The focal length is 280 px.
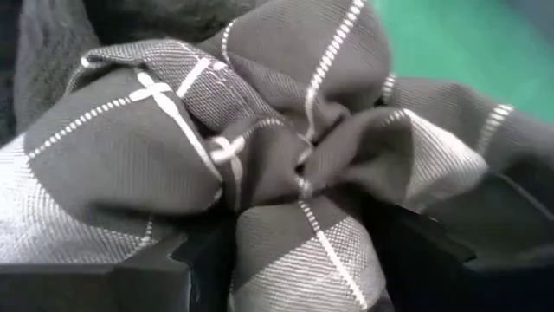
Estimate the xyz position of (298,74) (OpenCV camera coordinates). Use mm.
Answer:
(6, -25, 86)

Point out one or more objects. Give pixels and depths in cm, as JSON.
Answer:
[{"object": "grey-checked towel", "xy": [299, 185], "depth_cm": 8.2}]

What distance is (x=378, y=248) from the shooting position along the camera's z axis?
9.3 cm

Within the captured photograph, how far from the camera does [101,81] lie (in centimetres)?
7.9

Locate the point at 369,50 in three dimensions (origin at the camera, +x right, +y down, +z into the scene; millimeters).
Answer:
(28, -33, 88)

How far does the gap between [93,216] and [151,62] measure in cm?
4.4

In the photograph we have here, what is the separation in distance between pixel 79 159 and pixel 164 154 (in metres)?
0.022

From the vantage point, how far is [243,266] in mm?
81

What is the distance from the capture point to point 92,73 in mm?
82

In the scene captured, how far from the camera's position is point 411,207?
0.088 meters

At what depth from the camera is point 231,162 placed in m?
0.081

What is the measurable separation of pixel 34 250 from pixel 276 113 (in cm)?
7.5

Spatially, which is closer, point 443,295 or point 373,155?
point 443,295

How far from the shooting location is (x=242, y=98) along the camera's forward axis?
0.084 m

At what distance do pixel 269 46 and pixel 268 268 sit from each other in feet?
0.215

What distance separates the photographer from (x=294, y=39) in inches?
3.41
